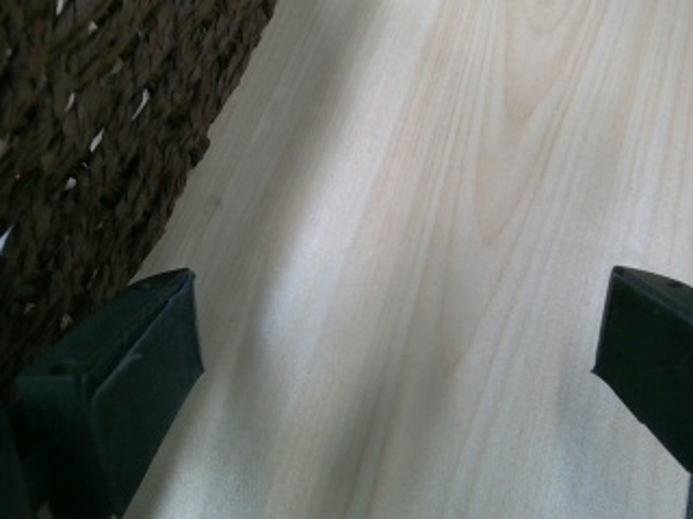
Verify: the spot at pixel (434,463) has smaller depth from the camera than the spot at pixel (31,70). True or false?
false
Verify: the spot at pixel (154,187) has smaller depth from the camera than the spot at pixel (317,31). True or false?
true
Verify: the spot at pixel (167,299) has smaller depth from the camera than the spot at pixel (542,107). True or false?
true
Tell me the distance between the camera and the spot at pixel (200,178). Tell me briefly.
About 0.140 metres.
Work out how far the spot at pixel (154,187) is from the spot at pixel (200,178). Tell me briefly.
Approximately 0.018 metres.
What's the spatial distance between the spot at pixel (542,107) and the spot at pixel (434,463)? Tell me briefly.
Best guess: 0.117 metres.
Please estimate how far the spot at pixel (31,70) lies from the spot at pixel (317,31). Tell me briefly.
That's roughly 0.101 metres.
